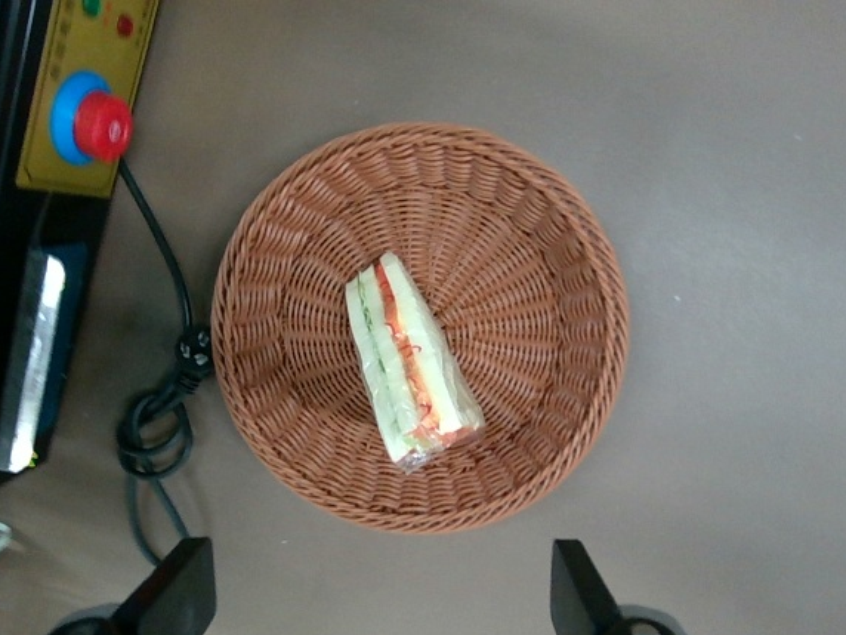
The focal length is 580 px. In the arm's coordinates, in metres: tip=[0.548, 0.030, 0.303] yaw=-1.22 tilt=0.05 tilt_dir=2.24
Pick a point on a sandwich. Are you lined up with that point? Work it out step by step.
Sandwich: pixel (407, 369)
Where the gripper would land: (421, 393)
Gap right in the picture ≈ -0.011 m
Gap up in the picture ≈ 0.011 m
Picture right, in the arm's axes = (cos(yaw), sin(yaw)) = (cos(-1.22), sin(-1.22)) = (0.344, -0.939)
Picture up, in the arm's axes = (-sin(yaw), cos(yaw)) = (0.939, 0.344)
Move = gap right × picture right + gap up × picture up = -0.011 × (0.344, -0.939) + 0.011 × (0.939, 0.344) = (0.007, 0.014) m
Goal = tip + move = (0.548, 0.030) + (0.007, 0.014) = (0.555, 0.044) m
Distance to move = √(0.007² + 0.014²) = 0.016 m
Lined up (within 0.02 m)? 0.016 < 0.02, so yes
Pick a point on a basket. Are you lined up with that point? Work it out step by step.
Basket: pixel (522, 326)
Where the gripper would land: (421, 393)
Gap right in the picture ≈ 0.071 m
Gap up in the picture ≈ 0.029 m
Picture right, in the arm's axes = (cos(yaw), sin(yaw)) = (cos(-1.22), sin(-1.22)) = (0.344, -0.939)
Picture up, in the arm's axes = (-sin(yaw), cos(yaw)) = (0.939, 0.344)
Move = gap right × picture right + gap up × picture up = 0.071 × (0.344, -0.939) + 0.029 × (0.939, 0.344) = (0.052, -0.057) m
Goal = tip + move = (0.548, 0.030) + (0.052, -0.057) = (0.600, -0.027) m
Distance to move = √(0.052² + (-0.057)²) = 0.077 m
Lined up (within 0.02 m)? 0.077 ≥ 0.02, so no
